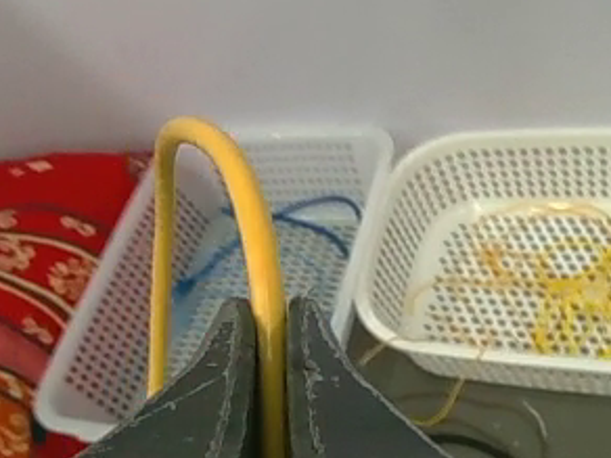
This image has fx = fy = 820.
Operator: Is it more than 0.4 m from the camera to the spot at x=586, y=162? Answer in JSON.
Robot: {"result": true}
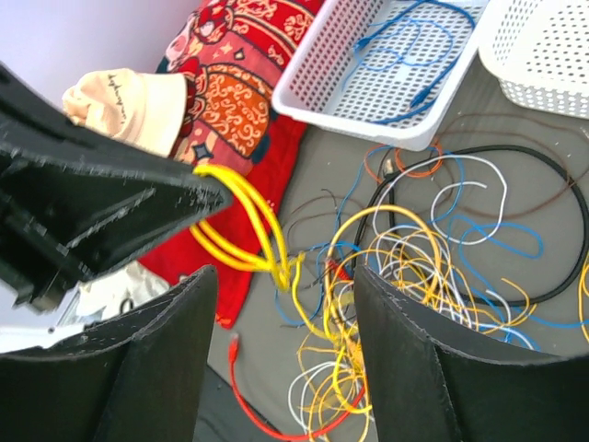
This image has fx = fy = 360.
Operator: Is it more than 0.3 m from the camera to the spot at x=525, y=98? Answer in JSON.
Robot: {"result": true}
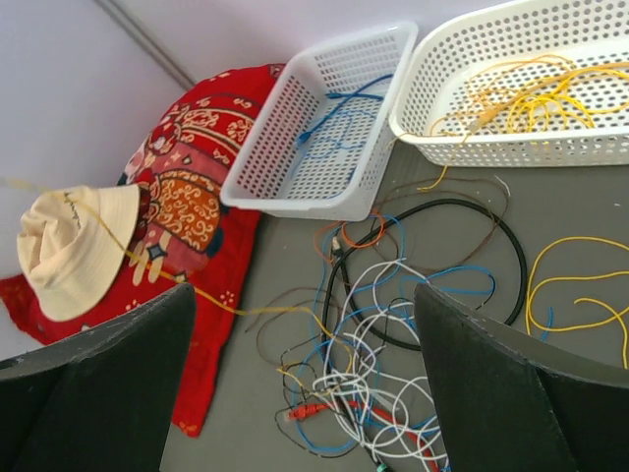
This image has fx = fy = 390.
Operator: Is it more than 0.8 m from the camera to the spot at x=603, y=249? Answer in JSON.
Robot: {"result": false}
